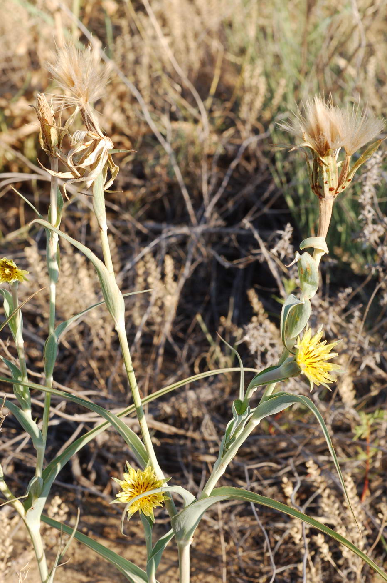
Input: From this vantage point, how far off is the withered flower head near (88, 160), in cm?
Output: Depth: 37.0 cm.
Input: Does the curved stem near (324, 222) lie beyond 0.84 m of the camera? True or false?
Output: False.
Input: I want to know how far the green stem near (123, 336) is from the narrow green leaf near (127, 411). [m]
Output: Roughly 0.056 m in a straight line.
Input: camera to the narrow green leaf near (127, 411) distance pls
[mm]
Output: It's about 435 mm away.
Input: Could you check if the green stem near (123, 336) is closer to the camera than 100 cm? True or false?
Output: True.
